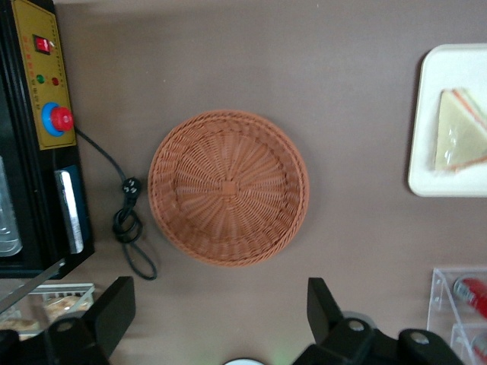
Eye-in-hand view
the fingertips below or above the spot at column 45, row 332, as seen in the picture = above
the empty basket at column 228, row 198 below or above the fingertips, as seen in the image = above
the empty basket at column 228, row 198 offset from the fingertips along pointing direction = 17in
